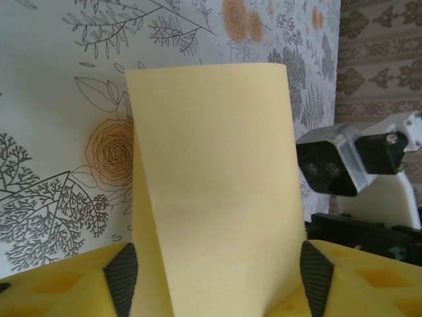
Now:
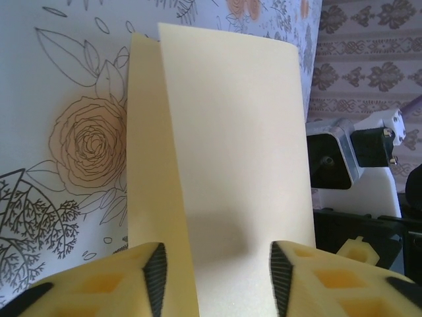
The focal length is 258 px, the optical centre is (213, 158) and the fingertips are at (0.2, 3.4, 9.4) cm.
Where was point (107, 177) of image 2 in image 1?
[128, 178]
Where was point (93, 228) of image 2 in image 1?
[119, 217]
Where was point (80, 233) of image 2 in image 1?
[109, 220]
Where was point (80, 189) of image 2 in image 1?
[108, 187]
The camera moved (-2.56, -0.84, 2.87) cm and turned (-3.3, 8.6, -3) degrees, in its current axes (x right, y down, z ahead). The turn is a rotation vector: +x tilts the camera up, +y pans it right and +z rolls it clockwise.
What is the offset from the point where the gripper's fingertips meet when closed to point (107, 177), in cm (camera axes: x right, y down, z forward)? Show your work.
In image 1: (128, 178)
Lens distortion: small
Corrected for the turn = (128, 178) rotated by (3.3, -8.6, 3) degrees = (82, 158)
Parallax in x = 82 - 107 = -25 px
Pixels from centre = 82 - 213 = -131 px
Depth = (focal length · move right - pixels from centre · move ahead) / parallax = (258 · (-2.56) - (-131) · 2.87) / (-25) = (-660.48 - (-375.97)) / (-25) = -284.51 / (-25) = 11.4 cm
Right of the camera = (x - centre x) · depth / focal length = (107 - 213) · 11.4 / 258 = -4.7 cm
Down from the camera = (y - centre y) · depth / focal length = (177 - 158) · 11.4 / 258 = 0.8 cm
From the fingertips = (right, down, depth) - fingertips = (-4.7, 0.8, 11.4) - (0.2, 3.4, 9.4) = (-4.9, -2.6, 2.0) cm
Is that point where the fingertips would close? no
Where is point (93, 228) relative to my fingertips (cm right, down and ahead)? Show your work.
In image 1: (119, 217)
Lens distortion: small
Corrected for the turn = (119, 217) rotated by (3.3, -8.6, 3) degrees = (71, 199)
Parallax in y = 199 - 228 = -29 px
Pixels from centre = 199 - 158 = 41 px
Depth = (focal length · move down - pixels from centre · move ahead) / parallax = (258 · (-0.84) - 41 · 2.87) / (-29) = (-216.72 - 117.67) / (-29) = -334.39 / (-29) = 11.5 cm
Right of the camera = (x - centre x) · depth / focal length = (93 - 213) · 11.5 / 258 = -5.3 cm
Down from the camera = (y - centre y) · depth / focal length = (228 - 158) · 11.5 / 258 = 3.1 cm
From the fingertips = (right, down, depth) - fingertips = (-5.3, 3.1, 11.5) - (0.2, 3.4, 9.4) = (-5.5, -0.3, 2.1) cm
Is that point where the fingertips would close? no
